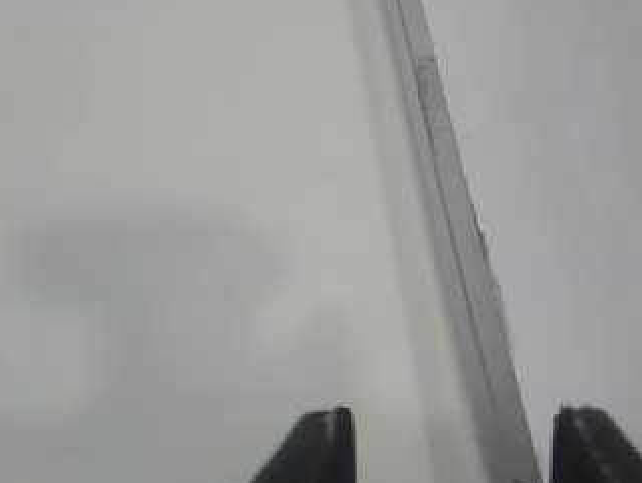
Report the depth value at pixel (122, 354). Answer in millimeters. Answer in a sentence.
That's 374 millimetres.
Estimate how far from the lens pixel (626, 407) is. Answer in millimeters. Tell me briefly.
About 326 millimetres.
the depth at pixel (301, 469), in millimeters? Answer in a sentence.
It's 100 millimetres away.
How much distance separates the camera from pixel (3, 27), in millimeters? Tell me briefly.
491 millimetres.
